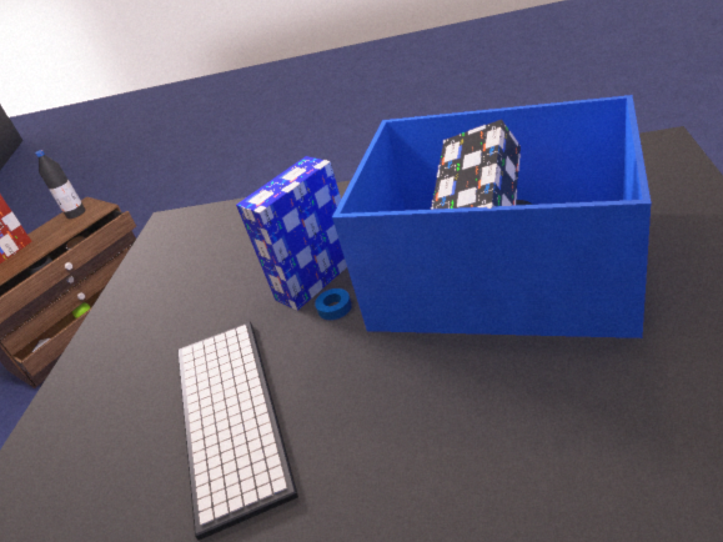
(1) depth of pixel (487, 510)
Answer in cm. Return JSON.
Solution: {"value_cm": 68.6}
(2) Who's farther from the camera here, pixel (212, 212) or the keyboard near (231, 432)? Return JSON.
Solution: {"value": "pixel (212, 212)"}
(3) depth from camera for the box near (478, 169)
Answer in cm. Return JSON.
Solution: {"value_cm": 81.5}
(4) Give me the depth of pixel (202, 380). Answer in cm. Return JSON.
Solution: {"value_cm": 93.7}
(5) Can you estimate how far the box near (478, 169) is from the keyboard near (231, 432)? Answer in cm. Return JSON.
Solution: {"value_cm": 49.8}
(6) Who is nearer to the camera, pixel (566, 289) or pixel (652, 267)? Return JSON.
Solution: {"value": "pixel (566, 289)"}
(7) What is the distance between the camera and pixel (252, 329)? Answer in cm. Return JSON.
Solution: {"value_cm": 101.7}
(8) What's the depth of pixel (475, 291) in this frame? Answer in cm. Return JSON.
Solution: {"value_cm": 85.2}
